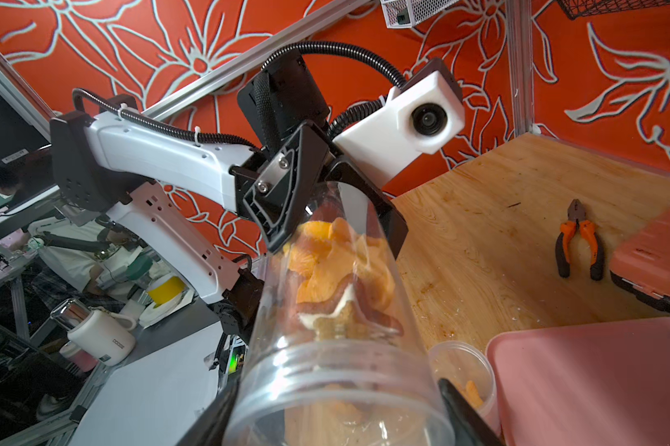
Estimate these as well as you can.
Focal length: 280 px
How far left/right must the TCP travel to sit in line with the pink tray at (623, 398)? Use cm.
right: 28.5
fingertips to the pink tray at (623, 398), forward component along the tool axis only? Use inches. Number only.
4.8
